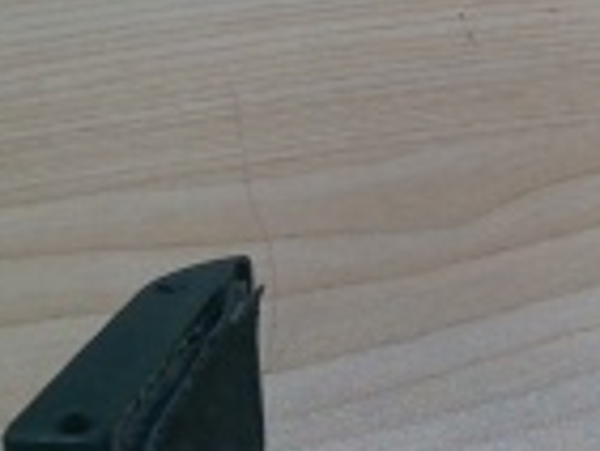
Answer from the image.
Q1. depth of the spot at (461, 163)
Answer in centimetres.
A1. 17.6

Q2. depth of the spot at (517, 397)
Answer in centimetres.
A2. 14.8

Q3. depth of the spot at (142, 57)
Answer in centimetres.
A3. 20.4

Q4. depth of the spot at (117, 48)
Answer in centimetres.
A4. 20.6

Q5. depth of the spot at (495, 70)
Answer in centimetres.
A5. 18.8

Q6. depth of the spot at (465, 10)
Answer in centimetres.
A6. 19.9

